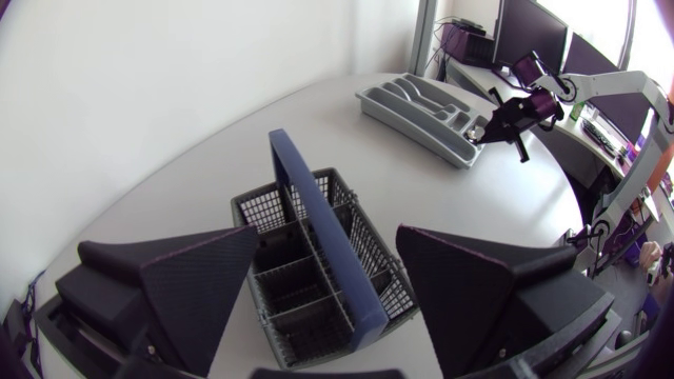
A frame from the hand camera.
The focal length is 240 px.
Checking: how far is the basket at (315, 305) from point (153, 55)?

Estimated: 54.9 centimeters.

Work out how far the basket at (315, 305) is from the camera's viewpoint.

21.4 centimeters.

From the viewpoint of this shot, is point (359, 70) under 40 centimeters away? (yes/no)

No

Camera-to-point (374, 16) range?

That's 86.1 centimeters.

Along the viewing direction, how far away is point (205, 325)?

6.3 centimeters.

